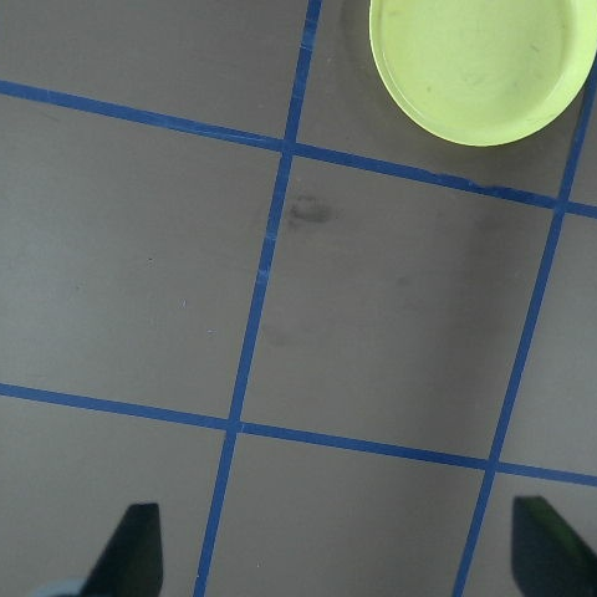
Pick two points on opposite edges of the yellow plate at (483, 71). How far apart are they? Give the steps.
Actual size ≈ 16.7 cm
Edges: (379, 72), (587, 72)
Size in pixels = 587 - 379 = 208 px
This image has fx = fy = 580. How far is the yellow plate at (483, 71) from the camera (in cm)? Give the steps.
Depth = focal length · actual size / size in pixels = 580 · 16.7 / 208 = 46.6 cm
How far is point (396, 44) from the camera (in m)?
0.45
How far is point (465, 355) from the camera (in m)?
0.50
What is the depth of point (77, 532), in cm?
50.2
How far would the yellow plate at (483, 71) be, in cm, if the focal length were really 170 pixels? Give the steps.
Depth = focal length · actual size / size in pixels = 170 · 16.7 / 208 = 13.6 cm
